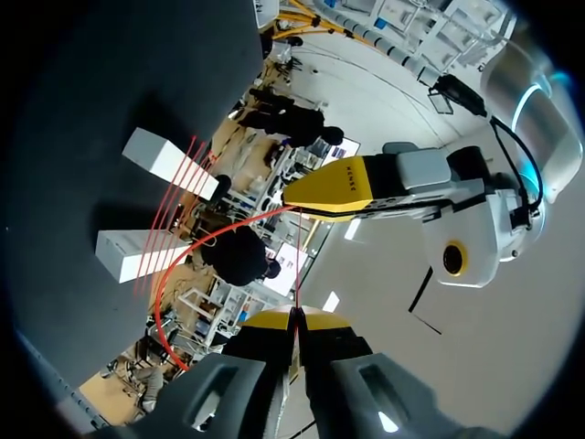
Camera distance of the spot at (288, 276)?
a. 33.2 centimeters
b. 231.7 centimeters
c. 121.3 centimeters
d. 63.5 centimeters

b

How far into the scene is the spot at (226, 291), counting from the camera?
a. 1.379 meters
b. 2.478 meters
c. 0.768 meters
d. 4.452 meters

d

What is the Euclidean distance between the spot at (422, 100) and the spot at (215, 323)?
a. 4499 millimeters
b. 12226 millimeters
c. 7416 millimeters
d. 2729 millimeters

a

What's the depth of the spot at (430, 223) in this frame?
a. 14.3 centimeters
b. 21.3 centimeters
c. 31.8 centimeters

a

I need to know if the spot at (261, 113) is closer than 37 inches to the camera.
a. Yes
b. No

b

